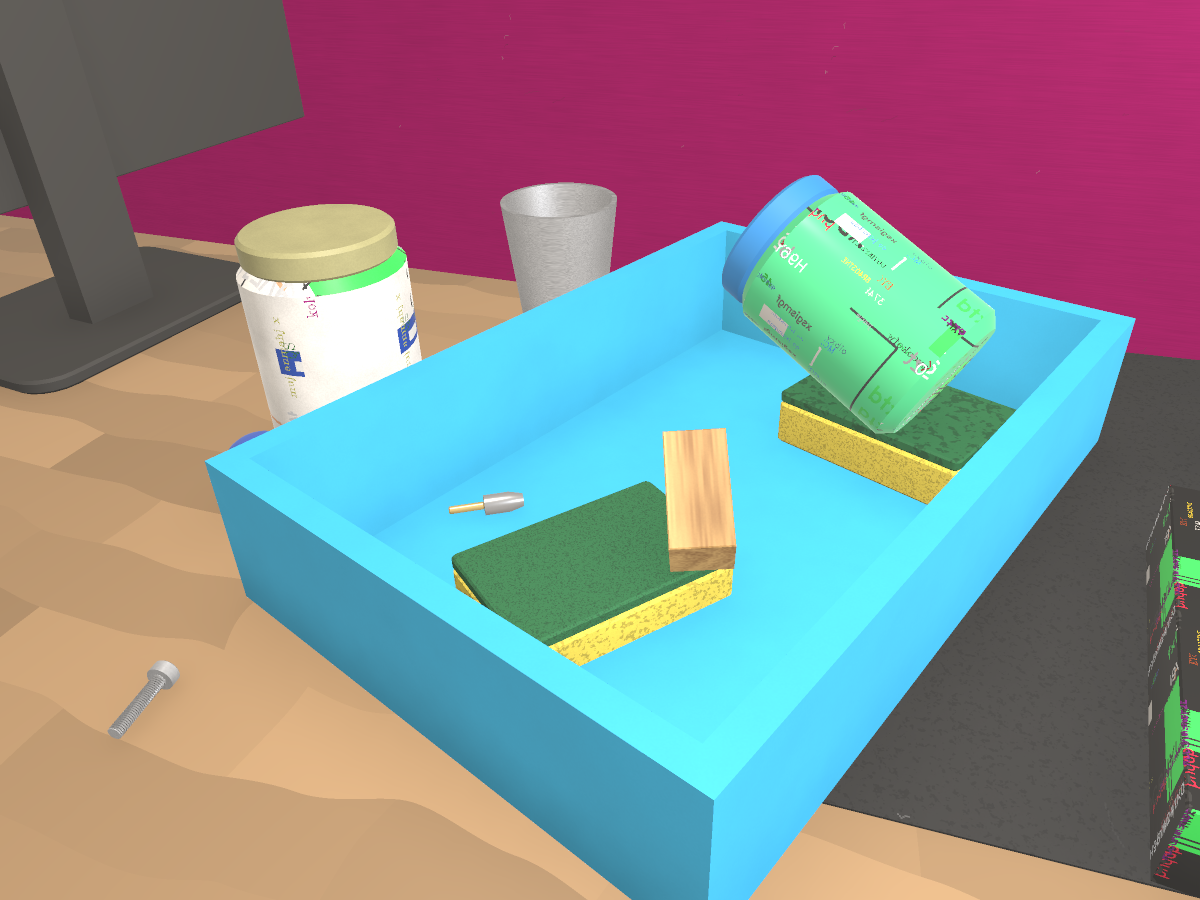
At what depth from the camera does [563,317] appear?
1.684 ft

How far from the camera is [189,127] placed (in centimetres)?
73.9

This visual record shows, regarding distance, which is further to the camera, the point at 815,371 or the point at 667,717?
the point at 815,371

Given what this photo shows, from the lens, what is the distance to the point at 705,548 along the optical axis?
0.367 meters

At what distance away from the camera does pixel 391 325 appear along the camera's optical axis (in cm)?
47.0

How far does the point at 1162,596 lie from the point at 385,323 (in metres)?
0.372

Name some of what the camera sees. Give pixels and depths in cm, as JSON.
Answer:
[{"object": "jar", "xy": [855, 302], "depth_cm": 42.0}, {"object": "cup", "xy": [558, 242], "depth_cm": 58.1}]

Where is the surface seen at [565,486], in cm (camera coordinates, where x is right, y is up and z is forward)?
(-1.8, -1.9, 49.0)

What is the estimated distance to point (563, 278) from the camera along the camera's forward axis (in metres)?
0.597

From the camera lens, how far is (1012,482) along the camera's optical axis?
38.6 centimetres

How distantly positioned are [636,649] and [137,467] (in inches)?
12.61

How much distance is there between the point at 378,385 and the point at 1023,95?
23.34 inches

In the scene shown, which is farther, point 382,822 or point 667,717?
point 667,717

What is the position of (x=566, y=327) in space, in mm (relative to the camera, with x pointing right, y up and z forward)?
(-19, 69, 518)

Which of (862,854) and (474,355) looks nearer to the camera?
(862,854)

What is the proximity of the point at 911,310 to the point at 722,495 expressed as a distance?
0.127 metres

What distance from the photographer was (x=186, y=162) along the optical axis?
109.2 cm

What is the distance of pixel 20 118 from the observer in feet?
1.950
